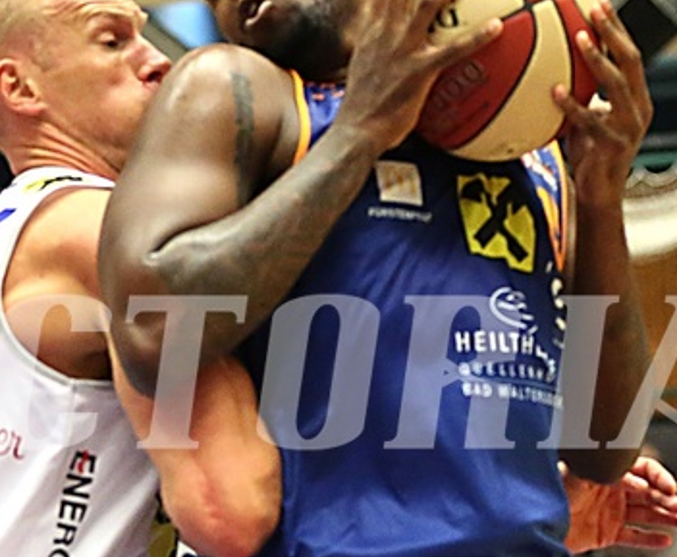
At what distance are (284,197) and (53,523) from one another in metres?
0.70

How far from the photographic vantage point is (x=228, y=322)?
3027 millimetres

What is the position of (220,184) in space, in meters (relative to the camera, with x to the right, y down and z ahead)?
(-0.16, -0.13, 3.07)

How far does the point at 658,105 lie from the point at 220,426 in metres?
16.2

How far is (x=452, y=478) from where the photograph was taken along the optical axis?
3.11 meters

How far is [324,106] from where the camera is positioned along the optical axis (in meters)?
3.24

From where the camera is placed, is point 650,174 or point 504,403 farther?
point 650,174

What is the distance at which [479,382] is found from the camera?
10.4 ft

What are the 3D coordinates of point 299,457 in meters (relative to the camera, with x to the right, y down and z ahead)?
(-0.05, 0.25, 3.11)

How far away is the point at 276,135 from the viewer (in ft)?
10.5

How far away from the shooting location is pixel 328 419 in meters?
3.10

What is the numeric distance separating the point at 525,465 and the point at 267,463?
0.38 meters

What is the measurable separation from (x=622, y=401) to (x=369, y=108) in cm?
82

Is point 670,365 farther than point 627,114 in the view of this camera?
Yes

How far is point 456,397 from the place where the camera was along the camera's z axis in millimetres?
3147

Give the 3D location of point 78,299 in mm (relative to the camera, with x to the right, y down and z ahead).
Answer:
(-392, 32, 3417)

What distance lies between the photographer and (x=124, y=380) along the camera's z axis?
3.18 m

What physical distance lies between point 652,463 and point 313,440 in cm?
106

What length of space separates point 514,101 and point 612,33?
219mm

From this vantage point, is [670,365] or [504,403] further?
[670,365]

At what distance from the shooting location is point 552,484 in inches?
129
